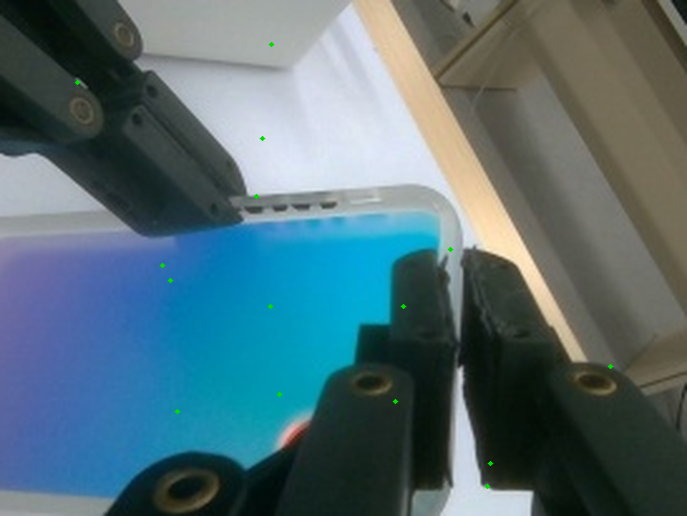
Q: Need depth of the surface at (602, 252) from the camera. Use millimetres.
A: 2135
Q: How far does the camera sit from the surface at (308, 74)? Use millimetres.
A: 404
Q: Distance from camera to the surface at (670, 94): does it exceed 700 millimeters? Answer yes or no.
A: yes
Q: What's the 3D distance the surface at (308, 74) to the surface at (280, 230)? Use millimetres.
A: 310
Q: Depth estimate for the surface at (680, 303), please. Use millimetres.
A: 1530
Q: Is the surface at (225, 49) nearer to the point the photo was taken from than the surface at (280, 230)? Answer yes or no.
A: no
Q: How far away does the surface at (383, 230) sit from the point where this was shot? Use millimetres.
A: 112
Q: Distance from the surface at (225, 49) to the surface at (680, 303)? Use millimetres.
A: 1625
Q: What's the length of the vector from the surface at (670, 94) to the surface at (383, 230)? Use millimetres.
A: 1643
